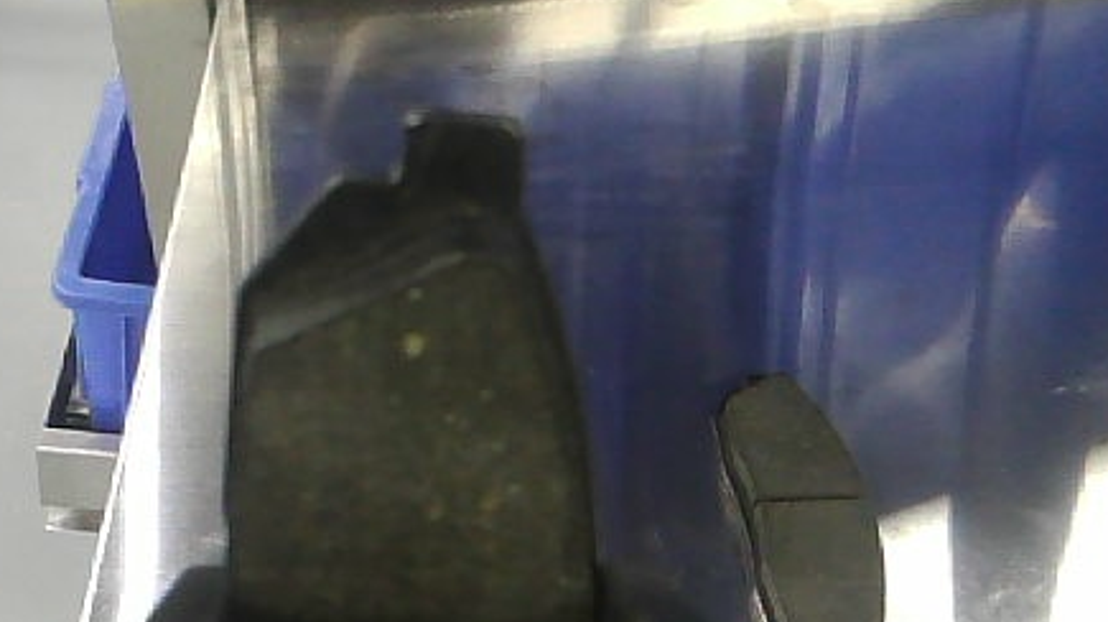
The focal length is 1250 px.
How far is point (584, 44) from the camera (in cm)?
53.4
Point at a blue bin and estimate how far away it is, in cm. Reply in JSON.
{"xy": [108, 263], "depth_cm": 79.7}
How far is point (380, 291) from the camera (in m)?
0.102
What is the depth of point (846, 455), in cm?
38.4
